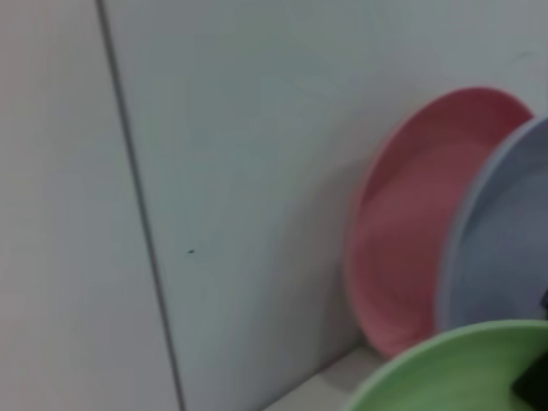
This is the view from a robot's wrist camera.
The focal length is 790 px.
Say the depth of the lavender plate seen at <539, 221>. Reply in plain English.
Answer: The image puts the lavender plate seen at <539, 221> at a depth of 52.2 centimetres.
Quick one: depth of the pink plate seen at <428, 221>? Reply in plain English.
Answer: The camera sees the pink plate seen at <428, 221> at a depth of 55.5 centimetres.
Please tell me the depth of the spot at <200, 342> as seen from the camera. Reply in plain English.
Answer: From the lens, the spot at <200, 342> is about 50.4 centimetres away.
